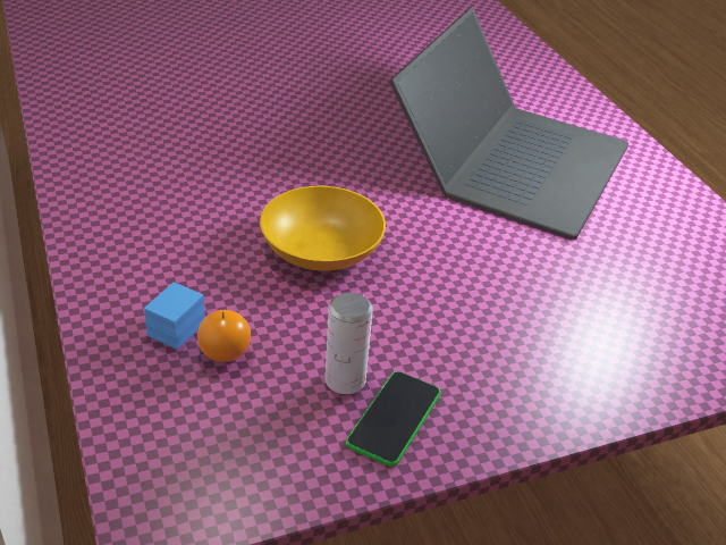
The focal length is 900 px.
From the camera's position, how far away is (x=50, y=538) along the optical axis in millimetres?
1394

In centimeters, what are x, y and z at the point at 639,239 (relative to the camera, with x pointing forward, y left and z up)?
(145.2, -44.6, 5.4)

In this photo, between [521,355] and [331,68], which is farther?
[331,68]

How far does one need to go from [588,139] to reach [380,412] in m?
0.789

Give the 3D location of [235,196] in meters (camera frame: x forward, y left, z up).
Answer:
(1.470, 0.208, 0.123)

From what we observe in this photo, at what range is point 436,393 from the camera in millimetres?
1153

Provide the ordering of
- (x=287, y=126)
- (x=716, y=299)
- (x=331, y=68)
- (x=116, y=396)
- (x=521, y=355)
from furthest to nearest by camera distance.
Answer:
1. (x=331, y=68)
2. (x=287, y=126)
3. (x=716, y=299)
4. (x=521, y=355)
5. (x=116, y=396)

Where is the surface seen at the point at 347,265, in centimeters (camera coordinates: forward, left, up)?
(129.7, 2.2, 1.1)

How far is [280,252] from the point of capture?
1.292 meters

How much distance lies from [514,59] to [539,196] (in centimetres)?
53.0

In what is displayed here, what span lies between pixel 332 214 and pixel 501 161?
34.7cm

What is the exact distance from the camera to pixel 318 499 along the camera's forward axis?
3.369 feet

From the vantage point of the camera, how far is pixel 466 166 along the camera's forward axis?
5.123 feet

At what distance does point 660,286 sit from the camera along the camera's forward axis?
4.468 ft

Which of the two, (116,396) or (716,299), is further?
(716,299)

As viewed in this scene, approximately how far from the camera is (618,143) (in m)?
1.656

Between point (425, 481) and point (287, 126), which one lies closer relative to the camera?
point (425, 481)

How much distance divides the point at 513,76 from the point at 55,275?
102.7 centimetres

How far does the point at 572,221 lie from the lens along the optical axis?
1.456 meters

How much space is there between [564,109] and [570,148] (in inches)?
6.49

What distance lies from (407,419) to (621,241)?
1.767ft

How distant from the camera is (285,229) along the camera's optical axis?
4.558 ft

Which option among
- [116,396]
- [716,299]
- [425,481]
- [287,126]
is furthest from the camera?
[287,126]
